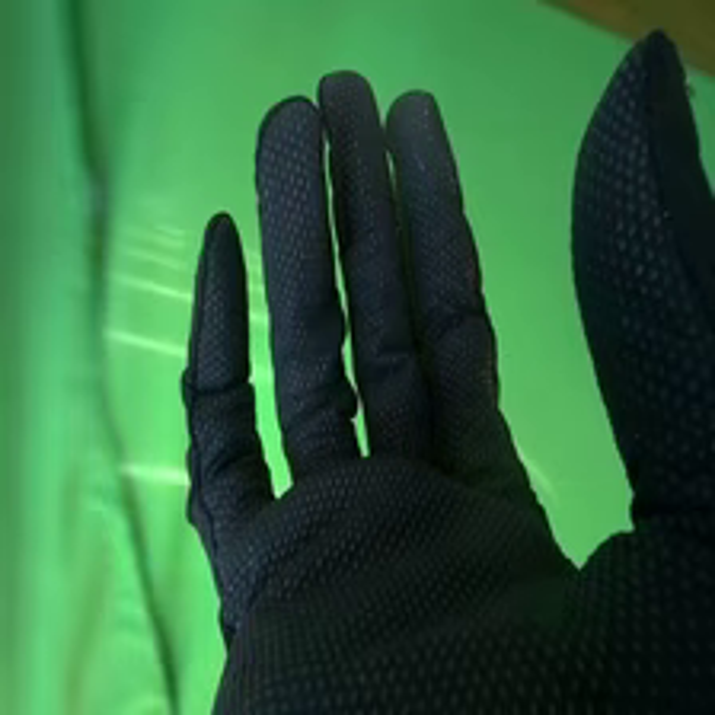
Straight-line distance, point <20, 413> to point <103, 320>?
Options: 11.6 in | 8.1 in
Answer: 8.1 in
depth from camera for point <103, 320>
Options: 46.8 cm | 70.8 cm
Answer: 70.8 cm
